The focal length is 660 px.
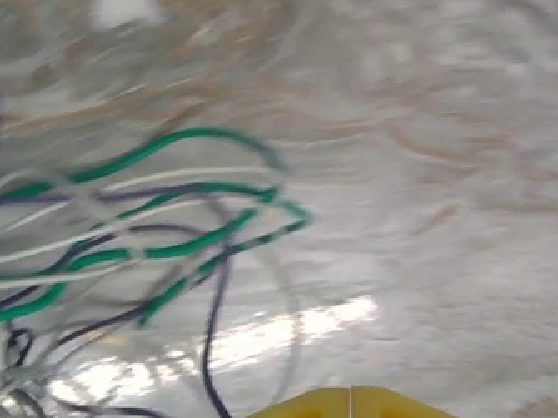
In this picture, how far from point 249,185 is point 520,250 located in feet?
0.446

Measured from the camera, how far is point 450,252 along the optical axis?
278mm

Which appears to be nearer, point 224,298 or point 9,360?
point 9,360

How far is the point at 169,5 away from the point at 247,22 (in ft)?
0.089

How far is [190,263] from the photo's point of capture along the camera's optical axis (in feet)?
0.779

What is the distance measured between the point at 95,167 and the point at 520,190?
0.181m

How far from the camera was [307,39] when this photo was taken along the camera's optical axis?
23.5cm

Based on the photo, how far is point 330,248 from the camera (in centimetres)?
25.7

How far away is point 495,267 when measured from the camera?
11.40 inches

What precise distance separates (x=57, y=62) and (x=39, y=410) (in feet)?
0.380

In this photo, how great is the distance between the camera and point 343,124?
0.247 meters

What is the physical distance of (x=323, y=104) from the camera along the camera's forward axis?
0.243 m

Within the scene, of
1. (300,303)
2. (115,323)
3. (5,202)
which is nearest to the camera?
(5,202)

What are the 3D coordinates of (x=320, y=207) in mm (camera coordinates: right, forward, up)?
(16, 251, 1)

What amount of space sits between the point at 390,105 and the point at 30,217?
135 mm

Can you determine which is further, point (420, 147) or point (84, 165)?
point (420, 147)

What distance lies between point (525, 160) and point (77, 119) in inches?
7.39

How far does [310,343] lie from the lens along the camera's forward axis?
0.263m

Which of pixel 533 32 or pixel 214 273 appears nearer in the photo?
pixel 214 273

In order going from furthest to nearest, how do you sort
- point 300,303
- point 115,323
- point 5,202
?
point 300,303, point 115,323, point 5,202

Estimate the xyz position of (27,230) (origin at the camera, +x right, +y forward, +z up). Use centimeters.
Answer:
(-7.9, 21.6, -0.7)

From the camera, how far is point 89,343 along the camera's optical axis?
23.1 cm

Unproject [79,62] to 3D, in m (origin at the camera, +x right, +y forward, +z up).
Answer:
(-0.063, 0.210, 0.046)
